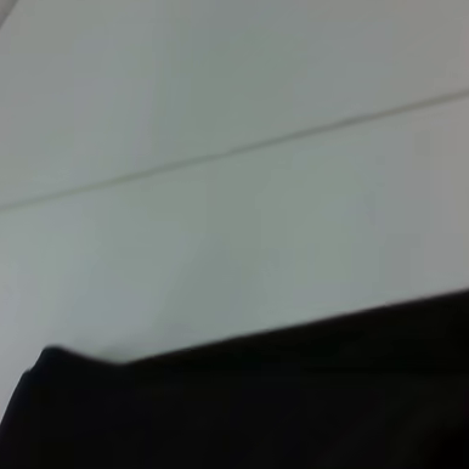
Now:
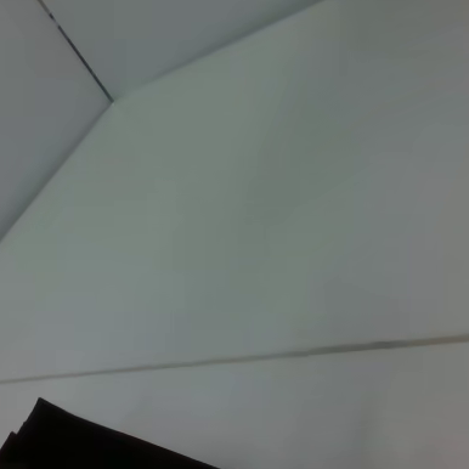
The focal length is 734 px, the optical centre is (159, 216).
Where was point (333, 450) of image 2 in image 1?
[299, 225]
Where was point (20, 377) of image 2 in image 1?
out of view
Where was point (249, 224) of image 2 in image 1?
[215, 26]
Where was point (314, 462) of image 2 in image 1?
[281, 238]
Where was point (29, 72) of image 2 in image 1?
out of view
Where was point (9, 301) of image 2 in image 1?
out of view
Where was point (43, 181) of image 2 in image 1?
[4, 13]
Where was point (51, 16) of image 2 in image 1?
out of view
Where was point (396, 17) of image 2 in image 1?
out of view
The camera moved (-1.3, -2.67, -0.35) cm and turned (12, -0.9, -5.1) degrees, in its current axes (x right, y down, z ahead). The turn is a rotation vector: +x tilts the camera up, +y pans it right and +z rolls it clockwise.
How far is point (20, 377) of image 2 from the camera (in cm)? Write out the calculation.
Match in image 1: out of view, so can't triangulate
Estimated depth ≈ 62.5 cm
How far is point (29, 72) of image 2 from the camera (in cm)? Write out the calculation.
Match in image 1: out of view, so can't triangulate
Estimated depth ≈ 104.6 cm
